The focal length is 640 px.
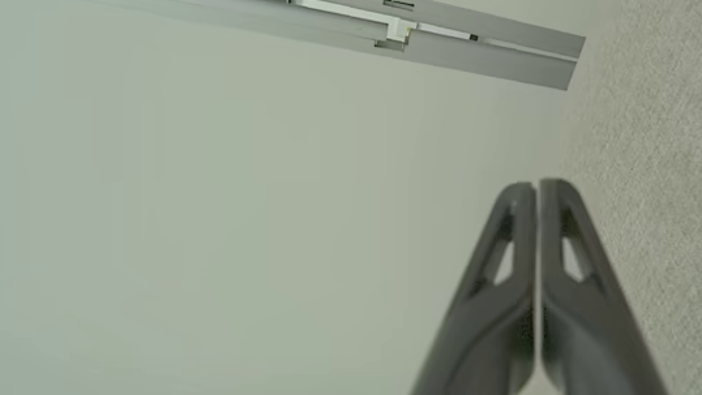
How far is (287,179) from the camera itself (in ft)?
2.956

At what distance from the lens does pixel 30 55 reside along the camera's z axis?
2.733 feet

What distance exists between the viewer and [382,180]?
34.94 inches

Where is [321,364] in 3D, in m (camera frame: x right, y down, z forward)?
(-0.039, 0.271, 1.114)

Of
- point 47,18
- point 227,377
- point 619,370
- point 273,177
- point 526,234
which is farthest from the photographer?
point 227,377

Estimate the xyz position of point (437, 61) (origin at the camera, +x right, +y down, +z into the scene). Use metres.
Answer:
(0.106, -0.165, 0.775)

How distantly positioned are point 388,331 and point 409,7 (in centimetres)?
53.9

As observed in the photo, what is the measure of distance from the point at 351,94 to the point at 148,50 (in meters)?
0.235

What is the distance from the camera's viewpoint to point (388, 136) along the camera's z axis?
0.844 meters

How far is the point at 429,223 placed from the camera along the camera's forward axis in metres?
0.922

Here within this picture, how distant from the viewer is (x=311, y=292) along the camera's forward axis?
1022 mm

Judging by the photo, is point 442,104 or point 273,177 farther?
point 273,177

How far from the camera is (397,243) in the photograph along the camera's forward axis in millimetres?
948

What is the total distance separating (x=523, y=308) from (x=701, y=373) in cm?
17.6

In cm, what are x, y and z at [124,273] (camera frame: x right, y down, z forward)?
(-30.8, 10.5, 102.6)

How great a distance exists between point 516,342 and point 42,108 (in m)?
0.893

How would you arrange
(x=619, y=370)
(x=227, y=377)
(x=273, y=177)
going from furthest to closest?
(x=227, y=377)
(x=273, y=177)
(x=619, y=370)

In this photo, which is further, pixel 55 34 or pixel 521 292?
pixel 55 34

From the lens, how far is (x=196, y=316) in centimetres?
106.9

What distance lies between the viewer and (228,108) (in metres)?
0.846

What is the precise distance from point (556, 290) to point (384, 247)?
881 mm

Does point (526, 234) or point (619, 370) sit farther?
point (526, 234)

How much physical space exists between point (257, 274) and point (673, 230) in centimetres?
81.5
